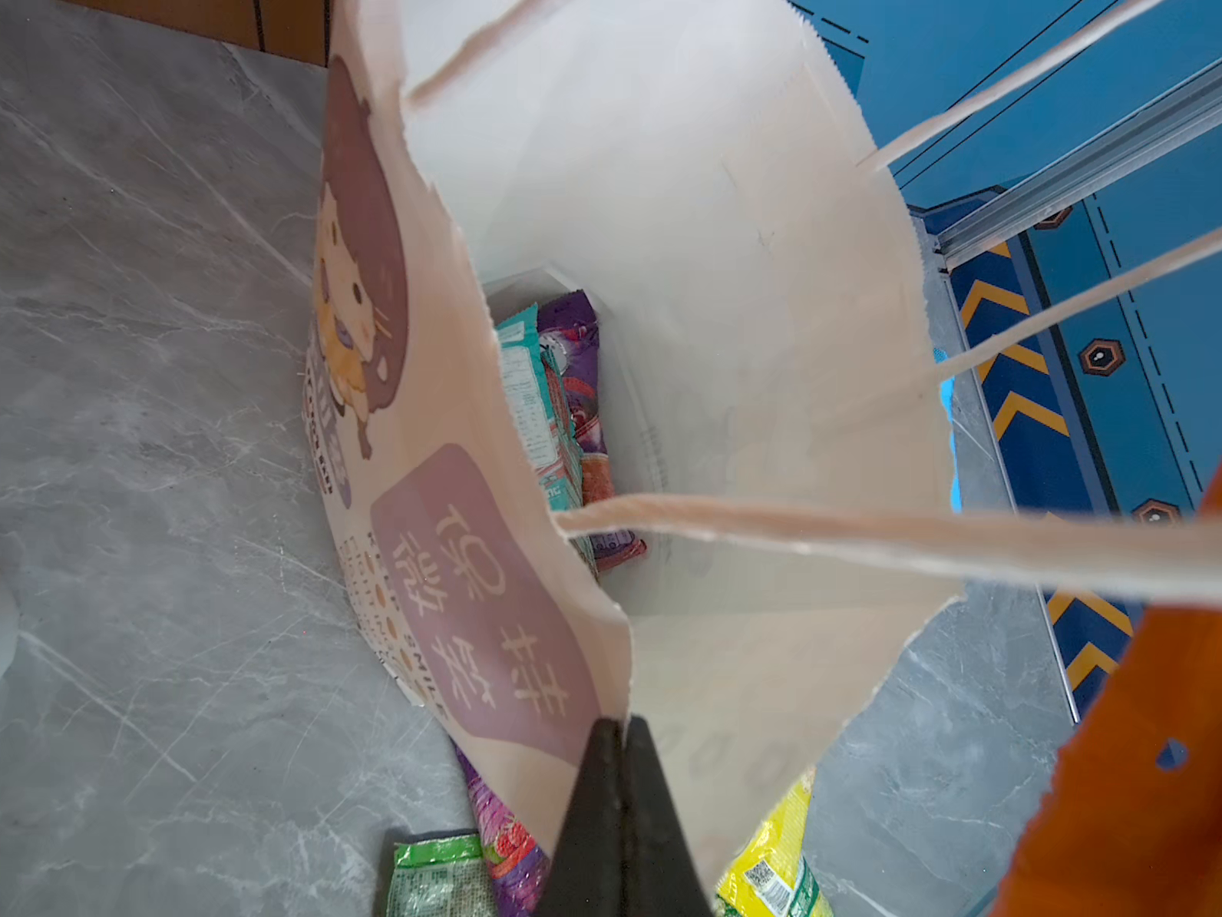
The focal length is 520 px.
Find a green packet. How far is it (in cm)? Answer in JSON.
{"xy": [442, 881], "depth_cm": 28.9}
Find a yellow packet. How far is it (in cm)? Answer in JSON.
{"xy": [770, 888], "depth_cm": 34.6}
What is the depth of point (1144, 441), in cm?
63.4
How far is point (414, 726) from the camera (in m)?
0.30
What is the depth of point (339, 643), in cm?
29.2
